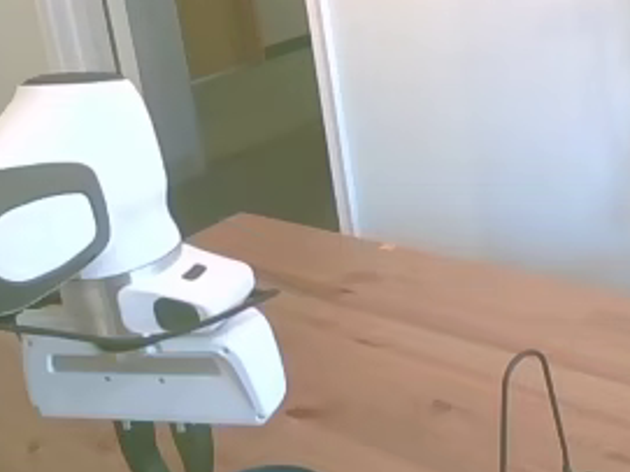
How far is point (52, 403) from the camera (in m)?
0.677
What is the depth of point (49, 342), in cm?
66.1
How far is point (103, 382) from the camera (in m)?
0.655
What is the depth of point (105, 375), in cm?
65.3
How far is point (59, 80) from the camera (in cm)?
58.5
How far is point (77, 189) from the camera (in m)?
0.553
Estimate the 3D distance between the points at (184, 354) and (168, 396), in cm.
3.7
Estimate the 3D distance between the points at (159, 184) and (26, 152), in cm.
9.5
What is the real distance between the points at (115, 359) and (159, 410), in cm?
4.8
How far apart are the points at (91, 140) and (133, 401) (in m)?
0.202
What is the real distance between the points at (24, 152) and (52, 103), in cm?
3.7
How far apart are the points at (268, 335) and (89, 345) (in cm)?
13.1
